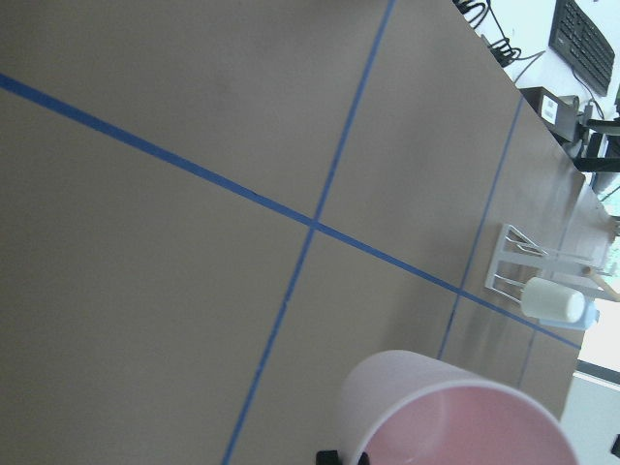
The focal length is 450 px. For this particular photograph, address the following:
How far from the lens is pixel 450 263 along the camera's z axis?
78.1 cm

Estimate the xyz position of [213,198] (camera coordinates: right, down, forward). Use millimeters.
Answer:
(-99, -38, 459)

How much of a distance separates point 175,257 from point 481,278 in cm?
62.9

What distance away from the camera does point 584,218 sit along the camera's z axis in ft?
3.919

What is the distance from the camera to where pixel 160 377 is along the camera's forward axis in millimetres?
447

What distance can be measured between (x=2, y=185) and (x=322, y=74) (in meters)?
0.347

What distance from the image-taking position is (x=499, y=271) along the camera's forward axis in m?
0.907

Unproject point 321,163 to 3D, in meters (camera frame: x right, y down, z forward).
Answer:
(0.013, -0.088, 0.549)

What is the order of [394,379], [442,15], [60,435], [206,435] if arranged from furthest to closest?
[442,15], [206,435], [60,435], [394,379]

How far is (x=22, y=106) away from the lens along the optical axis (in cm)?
34.1

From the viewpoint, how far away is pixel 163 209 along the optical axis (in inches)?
16.76

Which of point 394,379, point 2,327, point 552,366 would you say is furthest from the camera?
point 552,366

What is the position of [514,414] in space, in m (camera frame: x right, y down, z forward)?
(0.090, 0.079, 0.199)

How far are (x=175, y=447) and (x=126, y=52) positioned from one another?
0.389 meters

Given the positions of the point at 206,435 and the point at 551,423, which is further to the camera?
the point at 206,435

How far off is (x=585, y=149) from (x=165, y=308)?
1276 millimetres

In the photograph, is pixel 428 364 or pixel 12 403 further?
pixel 12 403

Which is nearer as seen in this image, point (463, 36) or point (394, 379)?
point (394, 379)

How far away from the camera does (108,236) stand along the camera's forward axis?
39.6 centimetres

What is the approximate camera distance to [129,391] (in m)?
0.428

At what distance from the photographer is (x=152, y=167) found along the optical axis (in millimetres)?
413

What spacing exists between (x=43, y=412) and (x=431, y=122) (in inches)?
23.73

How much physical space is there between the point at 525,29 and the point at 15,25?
1.051 m
